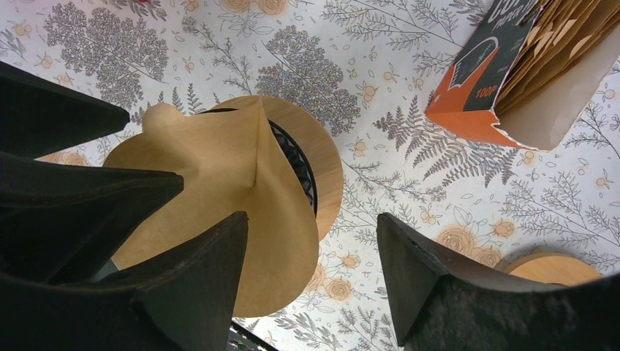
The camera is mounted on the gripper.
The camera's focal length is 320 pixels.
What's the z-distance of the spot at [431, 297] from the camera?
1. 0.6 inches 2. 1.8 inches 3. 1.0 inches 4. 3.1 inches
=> 4
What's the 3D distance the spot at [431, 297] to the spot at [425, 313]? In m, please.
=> 0.007 meters
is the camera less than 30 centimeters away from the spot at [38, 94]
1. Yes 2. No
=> 1
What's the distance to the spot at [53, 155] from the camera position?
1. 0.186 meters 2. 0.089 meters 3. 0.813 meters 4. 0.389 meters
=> 4
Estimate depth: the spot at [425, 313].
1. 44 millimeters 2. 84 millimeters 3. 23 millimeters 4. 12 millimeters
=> 2
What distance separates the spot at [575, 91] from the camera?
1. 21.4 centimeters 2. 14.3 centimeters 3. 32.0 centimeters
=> 1
